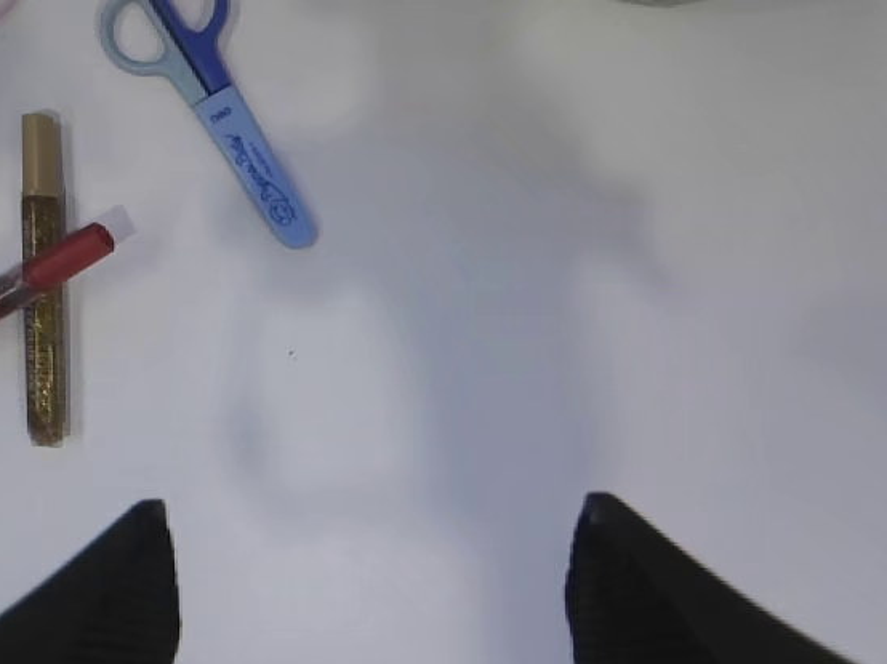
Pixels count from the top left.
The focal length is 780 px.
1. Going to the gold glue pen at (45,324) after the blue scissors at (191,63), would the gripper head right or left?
left
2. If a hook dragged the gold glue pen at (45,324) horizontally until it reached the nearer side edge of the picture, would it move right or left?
left
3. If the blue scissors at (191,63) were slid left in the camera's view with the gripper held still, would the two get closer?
no
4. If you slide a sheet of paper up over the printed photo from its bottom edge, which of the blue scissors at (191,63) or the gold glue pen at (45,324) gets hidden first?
the gold glue pen
